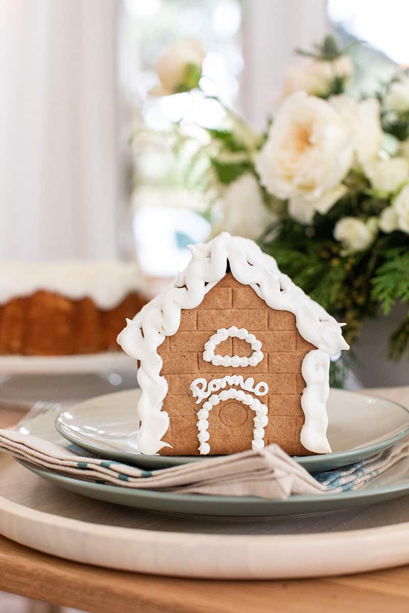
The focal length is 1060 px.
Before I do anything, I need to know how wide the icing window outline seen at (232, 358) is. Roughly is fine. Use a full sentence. The width across the icing window outline seen at (232, 358) works out to 3 cm.
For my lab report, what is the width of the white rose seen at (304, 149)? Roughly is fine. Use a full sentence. Edge to edge, the white rose seen at (304, 149) spans 8 cm.
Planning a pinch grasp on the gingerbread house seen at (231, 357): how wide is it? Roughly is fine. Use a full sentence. The true width of the gingerbread house seen at (231, 357) is 12 cm.
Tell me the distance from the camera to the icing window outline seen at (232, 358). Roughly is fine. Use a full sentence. The icing window outline seen at (232, 358) sits 59 cm from the camera.
